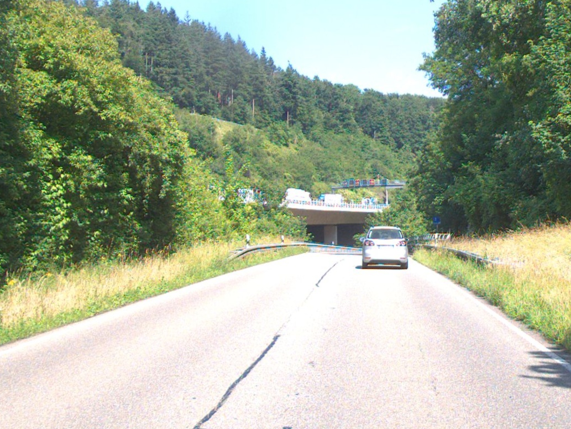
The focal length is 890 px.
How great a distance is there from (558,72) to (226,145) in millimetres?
31844

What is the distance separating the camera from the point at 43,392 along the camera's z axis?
8.49 metres

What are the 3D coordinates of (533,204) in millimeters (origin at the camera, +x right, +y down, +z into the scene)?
(12337, -479, 43609)

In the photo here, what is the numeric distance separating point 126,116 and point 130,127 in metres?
2.50

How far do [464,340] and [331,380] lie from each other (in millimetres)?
3495

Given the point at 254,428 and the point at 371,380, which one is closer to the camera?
the point at 254,428

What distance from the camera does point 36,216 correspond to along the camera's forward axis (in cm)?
1977

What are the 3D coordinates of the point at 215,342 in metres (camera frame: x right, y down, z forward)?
(-0.90, 1.60, 11.91)

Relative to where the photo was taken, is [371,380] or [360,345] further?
[360,345]

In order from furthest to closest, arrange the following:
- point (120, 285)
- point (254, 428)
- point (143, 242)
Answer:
point (143, 242) → point (120, 285) → point (254, 428)

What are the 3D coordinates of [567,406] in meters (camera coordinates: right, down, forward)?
(2.48, 1.61, 7.63)

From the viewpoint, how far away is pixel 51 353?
1106cm

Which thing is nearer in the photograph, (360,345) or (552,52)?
(360,345)

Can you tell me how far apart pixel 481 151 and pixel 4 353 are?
5181 centimetres

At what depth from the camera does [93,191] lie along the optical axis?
23.4 metres

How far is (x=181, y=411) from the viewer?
7.53 metres

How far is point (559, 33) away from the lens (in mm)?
36341

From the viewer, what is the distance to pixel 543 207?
42434 millimetres

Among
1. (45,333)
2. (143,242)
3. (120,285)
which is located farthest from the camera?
(143,242)

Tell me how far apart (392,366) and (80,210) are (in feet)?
43.1

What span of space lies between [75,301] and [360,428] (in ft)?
33.5

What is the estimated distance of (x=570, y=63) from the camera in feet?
119

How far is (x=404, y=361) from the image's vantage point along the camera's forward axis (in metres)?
10.2
